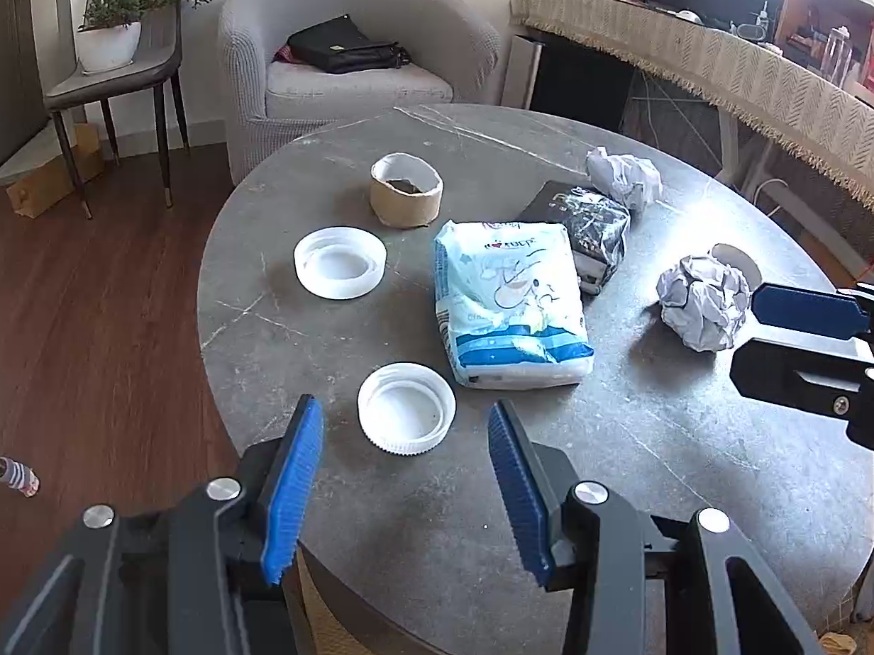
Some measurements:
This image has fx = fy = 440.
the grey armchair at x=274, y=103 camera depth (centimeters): 93
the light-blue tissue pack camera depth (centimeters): 16
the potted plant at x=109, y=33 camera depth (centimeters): 85
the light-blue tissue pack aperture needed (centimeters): 6
